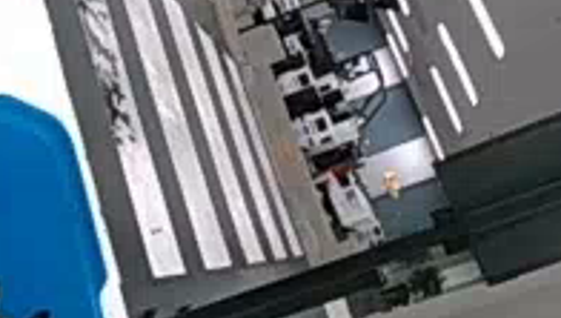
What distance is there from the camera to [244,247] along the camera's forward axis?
14.088 ft

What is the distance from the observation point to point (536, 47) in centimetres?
551.7

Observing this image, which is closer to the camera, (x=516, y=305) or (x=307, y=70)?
(x=516, y=305)

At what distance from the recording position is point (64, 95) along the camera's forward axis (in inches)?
24.68

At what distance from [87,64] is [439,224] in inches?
70.93

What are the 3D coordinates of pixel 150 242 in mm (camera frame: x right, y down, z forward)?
(-582, 366, 2749)

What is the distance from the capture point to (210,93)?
5.021 metres

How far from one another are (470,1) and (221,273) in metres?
4.277

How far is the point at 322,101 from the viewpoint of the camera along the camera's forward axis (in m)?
9.531

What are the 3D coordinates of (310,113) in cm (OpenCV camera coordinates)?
(43.3, -70.8, 954.1)

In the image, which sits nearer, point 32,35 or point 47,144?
point 47,144

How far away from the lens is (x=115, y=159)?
2677 mm

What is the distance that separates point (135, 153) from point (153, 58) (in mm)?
1015

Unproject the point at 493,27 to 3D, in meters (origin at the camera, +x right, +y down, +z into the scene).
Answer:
(2.120, -1.331, 6.378)

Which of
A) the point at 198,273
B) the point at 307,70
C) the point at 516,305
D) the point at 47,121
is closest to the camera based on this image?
the point at 47,121

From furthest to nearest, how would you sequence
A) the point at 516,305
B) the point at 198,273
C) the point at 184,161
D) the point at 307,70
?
the point at 307,70
the point at 184,161
the point at 198,273
the point at 516,305

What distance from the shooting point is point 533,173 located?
1.600 meters

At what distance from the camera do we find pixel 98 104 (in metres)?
2.695

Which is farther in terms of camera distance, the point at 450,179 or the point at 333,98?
the point at 333,98

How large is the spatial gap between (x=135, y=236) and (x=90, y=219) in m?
2.256

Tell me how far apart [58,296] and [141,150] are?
2.685 m

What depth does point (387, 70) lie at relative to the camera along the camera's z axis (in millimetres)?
9553

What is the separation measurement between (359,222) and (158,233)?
270.37 inches
